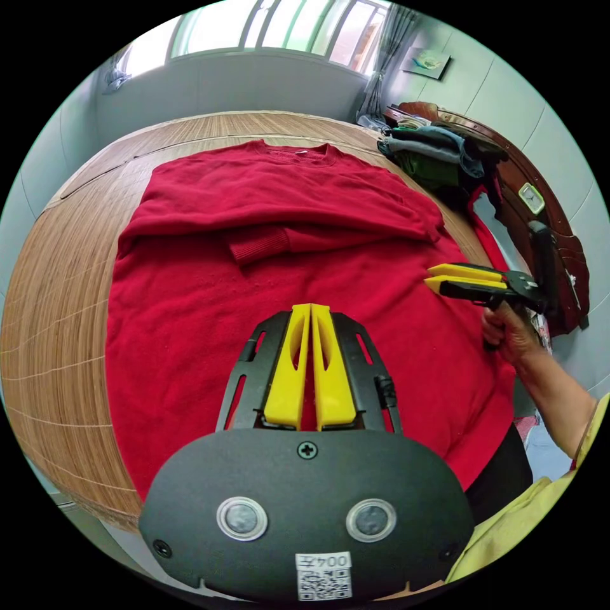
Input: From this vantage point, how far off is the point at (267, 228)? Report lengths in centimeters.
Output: 19.7cm
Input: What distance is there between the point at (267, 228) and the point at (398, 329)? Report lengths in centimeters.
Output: 19.8cm
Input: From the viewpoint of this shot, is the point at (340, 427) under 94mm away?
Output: yes
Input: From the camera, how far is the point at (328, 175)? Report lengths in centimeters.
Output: 31.5cm
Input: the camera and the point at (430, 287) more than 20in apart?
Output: no
